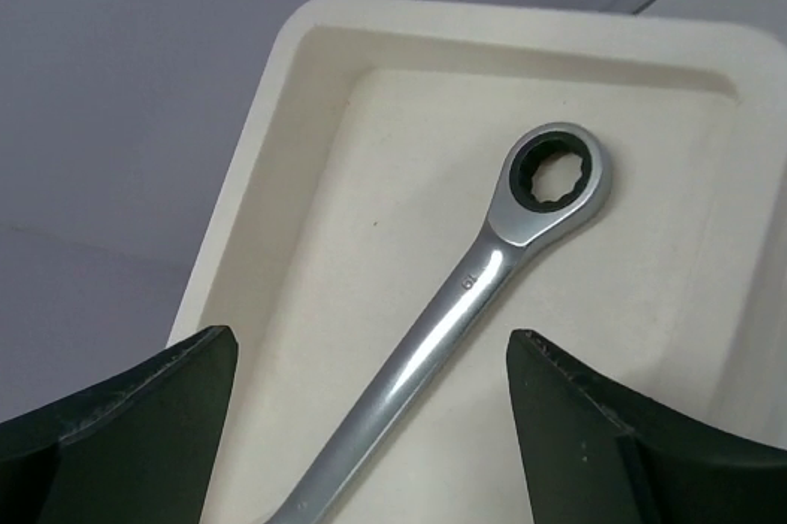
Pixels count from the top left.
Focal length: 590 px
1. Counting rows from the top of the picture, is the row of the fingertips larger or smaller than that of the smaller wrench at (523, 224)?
Larger
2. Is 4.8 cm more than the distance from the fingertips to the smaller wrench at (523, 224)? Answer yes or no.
No
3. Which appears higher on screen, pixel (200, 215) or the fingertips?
Pixel (200, 215)
